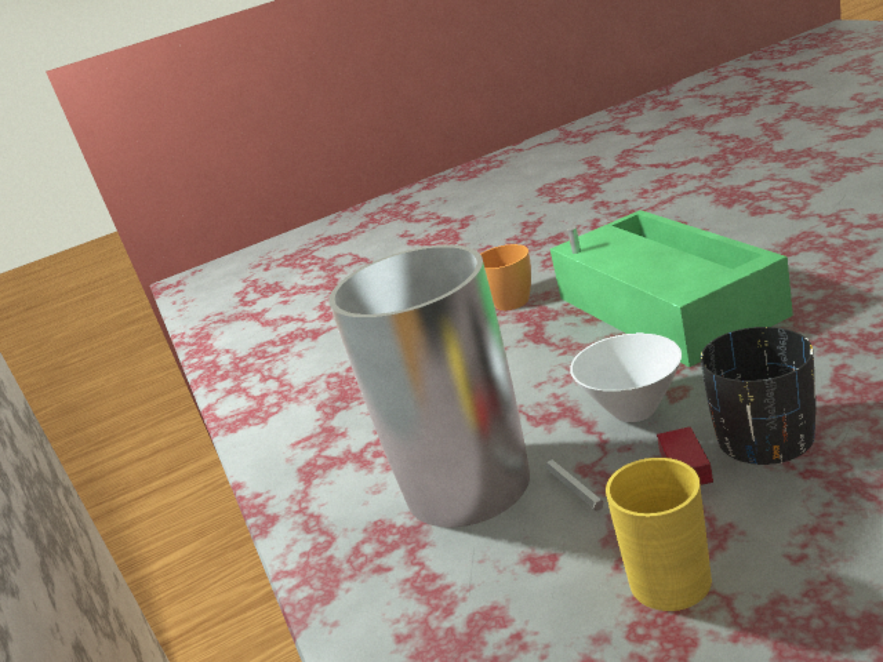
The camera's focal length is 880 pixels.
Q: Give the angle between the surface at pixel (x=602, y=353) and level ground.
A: 64°
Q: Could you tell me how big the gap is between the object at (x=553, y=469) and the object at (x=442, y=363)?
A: 0.5 in
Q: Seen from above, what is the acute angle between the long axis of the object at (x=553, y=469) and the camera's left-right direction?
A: 65°
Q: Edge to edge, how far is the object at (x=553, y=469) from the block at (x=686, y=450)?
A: 1.9 in
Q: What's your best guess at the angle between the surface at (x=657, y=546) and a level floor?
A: 88°
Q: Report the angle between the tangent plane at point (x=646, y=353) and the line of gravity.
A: 28°
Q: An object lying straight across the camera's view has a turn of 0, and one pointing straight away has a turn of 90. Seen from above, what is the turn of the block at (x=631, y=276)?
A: 65°
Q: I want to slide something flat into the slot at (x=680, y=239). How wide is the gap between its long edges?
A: 1.3 in
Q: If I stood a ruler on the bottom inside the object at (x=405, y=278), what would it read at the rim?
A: 6.7 in
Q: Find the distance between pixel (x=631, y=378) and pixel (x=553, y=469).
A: 4.5 in
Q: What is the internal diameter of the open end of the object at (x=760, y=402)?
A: 2.7 in
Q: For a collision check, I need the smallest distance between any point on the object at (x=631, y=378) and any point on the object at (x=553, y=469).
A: 2.2 in
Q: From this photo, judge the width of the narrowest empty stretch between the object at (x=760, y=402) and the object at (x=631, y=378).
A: 1.1 in
